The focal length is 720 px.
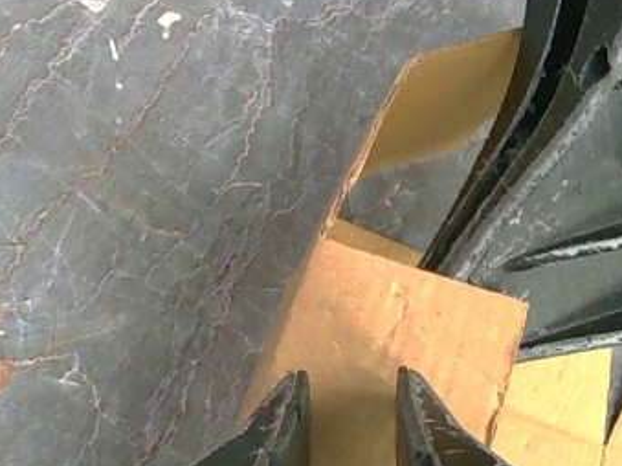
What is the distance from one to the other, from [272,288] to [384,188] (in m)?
0.059

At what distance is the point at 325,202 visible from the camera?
0.264 meters

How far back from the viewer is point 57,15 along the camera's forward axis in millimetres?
256

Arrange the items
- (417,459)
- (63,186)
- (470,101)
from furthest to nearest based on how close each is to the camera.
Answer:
(63,186) → (470,101) → (417,459)

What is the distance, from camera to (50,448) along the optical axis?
0.217 meters

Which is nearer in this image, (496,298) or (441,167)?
(496,298)

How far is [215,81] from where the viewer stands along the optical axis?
265 millimetres

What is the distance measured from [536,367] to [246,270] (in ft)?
0.369

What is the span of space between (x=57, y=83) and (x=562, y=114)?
169 mm

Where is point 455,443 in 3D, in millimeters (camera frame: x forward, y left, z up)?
(101, -21, -30)

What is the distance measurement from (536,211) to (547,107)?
24 millimetres

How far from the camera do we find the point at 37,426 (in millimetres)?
218

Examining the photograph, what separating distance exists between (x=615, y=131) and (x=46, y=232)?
0.171m

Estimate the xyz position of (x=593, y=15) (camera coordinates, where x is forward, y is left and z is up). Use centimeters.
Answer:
(15.5, -6.1, 4.7)

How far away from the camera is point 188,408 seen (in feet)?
0.759

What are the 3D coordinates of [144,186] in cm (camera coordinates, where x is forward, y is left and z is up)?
(24.7, 5.5, 1.5)

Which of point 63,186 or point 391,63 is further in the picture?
point 391,63

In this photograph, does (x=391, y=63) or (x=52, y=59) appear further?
(x=391, y=63)

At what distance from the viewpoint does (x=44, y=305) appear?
0.750 feet

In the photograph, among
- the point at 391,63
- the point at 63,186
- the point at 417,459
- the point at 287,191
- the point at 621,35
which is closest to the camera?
the point at 417,459

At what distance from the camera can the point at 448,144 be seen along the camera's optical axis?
24.9 centimetres

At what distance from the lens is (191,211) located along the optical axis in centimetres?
25.0

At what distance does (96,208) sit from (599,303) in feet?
0.523
